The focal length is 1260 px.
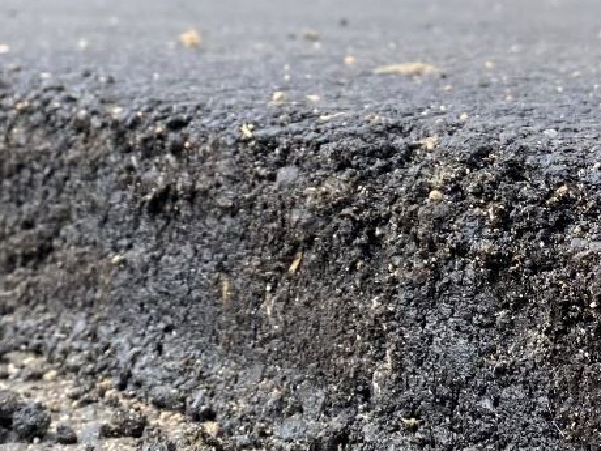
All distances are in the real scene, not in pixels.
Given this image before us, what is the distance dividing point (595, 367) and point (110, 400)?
0.65m

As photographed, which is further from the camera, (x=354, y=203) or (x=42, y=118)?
(x=42, y=118)

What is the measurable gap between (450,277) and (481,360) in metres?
0.09

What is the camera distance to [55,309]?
173 centimetres

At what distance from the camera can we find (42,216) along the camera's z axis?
5.89 ft

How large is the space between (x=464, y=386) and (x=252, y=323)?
33cm

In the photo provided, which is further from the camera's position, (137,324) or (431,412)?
(137,324)

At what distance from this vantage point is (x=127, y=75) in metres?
2.06

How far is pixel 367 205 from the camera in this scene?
4.52ft

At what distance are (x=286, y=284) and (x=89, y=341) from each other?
0.33m

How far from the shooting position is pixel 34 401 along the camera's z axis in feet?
5.10

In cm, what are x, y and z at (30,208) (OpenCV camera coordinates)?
(-37, -3, 182)

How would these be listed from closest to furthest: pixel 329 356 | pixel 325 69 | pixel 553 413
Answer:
1. pixel 553 413
2. pixel 329 356
3. pixel 325 69

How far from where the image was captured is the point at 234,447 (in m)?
1.40

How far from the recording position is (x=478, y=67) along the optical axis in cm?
212

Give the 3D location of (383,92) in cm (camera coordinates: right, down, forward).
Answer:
(12, -19, 177)

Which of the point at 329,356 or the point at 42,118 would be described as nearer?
the point at 329,356

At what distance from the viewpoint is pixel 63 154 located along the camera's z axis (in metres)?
1.81

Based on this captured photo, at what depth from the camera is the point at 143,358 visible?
1.57 m

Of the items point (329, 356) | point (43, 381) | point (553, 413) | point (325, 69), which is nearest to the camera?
point (553, 413)

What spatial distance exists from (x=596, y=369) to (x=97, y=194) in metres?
0.84

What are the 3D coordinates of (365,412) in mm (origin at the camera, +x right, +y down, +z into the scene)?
(68, 192, 1313)

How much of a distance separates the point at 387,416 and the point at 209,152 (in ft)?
1.49
